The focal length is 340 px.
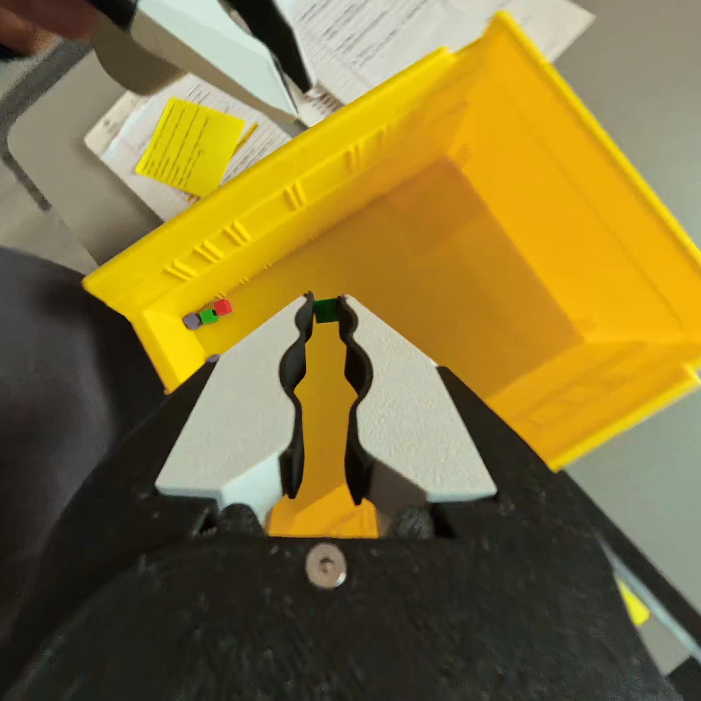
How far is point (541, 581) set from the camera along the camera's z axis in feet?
0.185

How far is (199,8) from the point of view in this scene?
3.90 inches

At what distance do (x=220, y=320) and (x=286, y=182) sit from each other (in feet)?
0.435

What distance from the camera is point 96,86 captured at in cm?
29.2

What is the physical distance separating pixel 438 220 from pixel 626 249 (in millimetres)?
125

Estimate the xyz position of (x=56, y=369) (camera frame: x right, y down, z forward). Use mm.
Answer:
(-187, 11, 206)

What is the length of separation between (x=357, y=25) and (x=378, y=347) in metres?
0.334

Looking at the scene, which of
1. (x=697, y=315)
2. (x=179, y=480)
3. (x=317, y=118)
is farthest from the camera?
(x=317, y=118)

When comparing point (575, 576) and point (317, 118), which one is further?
point (317, 118)

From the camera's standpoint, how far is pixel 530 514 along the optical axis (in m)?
0.065

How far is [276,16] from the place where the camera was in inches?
4.74

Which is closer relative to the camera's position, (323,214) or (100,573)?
(100,573)

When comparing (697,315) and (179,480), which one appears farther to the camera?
(697,315)

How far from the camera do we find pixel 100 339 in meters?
0.245

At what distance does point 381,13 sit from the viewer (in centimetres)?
28.0

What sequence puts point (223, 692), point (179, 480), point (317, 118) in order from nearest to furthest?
point (223, 692) → point (179, 480) → point (317, 118)

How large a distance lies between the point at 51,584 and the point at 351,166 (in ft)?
0.784

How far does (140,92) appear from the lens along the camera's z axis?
0.131 meters

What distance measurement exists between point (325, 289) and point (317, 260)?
2.6 cm

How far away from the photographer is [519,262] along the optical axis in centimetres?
27.6

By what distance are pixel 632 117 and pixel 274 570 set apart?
391 mm

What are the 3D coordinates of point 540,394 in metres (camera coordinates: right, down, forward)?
(0.123, 0.027, 0.237)

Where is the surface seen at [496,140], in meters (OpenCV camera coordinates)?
(0.098, -0.144, 0.231)
